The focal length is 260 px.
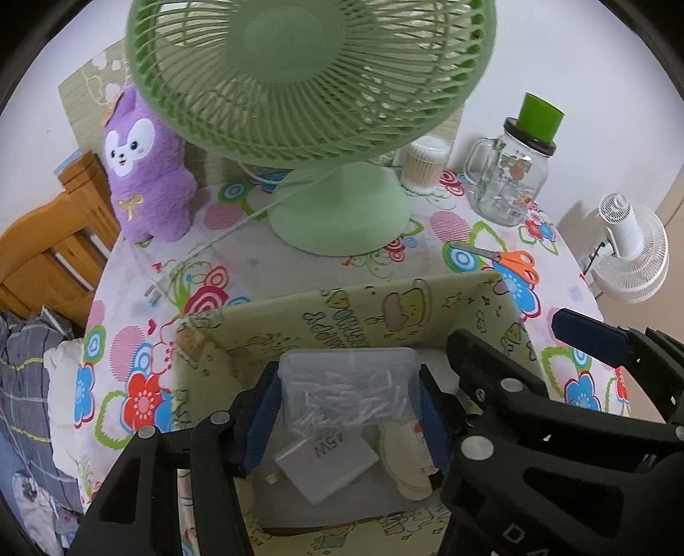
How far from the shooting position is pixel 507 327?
0.14m

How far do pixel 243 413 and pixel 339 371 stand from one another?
0.144 feet

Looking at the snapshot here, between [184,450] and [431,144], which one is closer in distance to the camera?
[184,450]

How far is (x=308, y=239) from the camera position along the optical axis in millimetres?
272

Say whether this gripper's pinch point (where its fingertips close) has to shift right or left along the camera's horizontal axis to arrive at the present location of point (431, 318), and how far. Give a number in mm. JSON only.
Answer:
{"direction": "right", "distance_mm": 57}

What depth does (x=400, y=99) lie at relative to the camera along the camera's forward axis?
0.10 meters

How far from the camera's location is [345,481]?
14.0 centimetres

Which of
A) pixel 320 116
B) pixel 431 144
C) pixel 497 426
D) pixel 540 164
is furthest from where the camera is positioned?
pixel 431 144

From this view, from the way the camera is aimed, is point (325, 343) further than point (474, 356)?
Yes

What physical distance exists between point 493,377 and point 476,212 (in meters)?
0.31

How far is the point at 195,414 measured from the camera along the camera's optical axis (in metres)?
0.11

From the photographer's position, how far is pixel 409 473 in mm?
153

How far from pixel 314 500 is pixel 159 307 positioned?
0.24 meters

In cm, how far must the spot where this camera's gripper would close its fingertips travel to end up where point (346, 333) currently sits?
3.5

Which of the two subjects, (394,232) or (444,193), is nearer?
(394,232)

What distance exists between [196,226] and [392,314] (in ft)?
0.93

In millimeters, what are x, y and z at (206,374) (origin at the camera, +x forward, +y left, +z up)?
(132, 80, -43)

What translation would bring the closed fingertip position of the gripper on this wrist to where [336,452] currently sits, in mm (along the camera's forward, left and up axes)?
(18, 5, -64)

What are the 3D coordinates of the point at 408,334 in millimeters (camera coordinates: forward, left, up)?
(179, -44, -25)

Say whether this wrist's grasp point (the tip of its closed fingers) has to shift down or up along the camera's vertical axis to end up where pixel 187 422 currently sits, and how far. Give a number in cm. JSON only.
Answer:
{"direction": "down", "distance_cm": 2.6}

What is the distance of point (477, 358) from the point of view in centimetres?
8.6

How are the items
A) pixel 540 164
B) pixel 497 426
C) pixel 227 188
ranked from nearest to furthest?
pixel 497 426 < pixel 540 164 < pixel 227 188

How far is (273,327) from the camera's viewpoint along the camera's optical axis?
13.8 centimetres

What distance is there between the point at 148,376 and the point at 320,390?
0.21 meters

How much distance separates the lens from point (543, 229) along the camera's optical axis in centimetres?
31.9

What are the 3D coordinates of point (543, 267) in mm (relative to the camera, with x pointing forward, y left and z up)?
(279, -267, 43)

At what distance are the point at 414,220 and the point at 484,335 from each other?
0.19 metres
